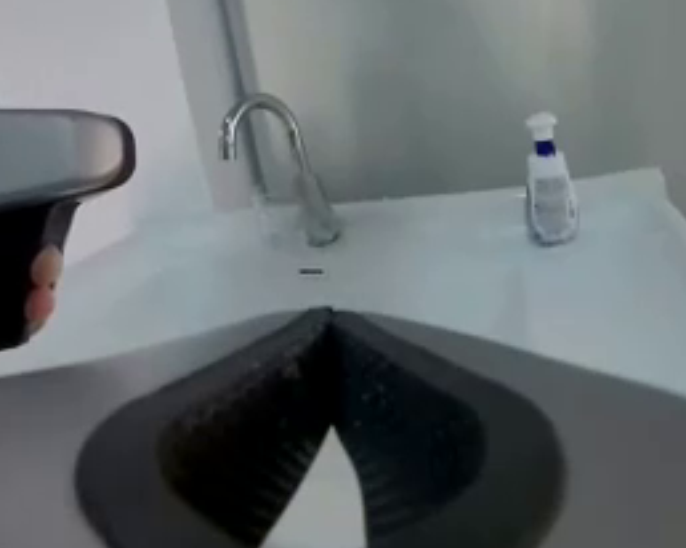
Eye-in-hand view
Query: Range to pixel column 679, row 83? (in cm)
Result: About 48.0 centimetres
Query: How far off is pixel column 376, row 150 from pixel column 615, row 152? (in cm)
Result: About 42.8 centimetres
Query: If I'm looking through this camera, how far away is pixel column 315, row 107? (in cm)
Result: About 72.0 centimetres
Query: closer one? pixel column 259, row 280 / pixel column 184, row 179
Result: Pixel column 259, row 280
